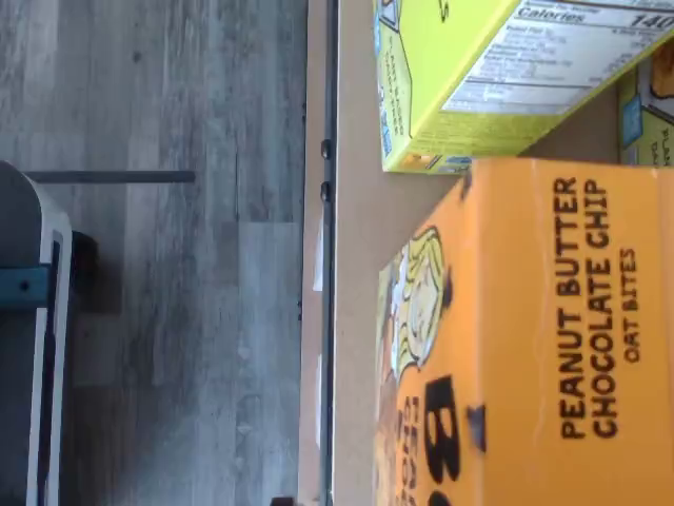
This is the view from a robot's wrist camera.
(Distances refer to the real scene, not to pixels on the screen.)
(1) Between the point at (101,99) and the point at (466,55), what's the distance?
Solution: It's about 37.7 inches.
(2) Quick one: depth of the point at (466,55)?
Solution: Somewhere near 6.7 inches.
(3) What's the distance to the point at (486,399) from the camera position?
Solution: Depth: 4.5 inches.
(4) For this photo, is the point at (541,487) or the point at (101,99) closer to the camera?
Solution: The point at (541,487) is nearer the lens.
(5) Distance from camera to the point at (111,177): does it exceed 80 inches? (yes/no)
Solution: no
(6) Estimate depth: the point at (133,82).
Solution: About 40.0 inches from the camera.
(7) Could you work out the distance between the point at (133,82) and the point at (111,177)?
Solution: Around 6.2 inches.
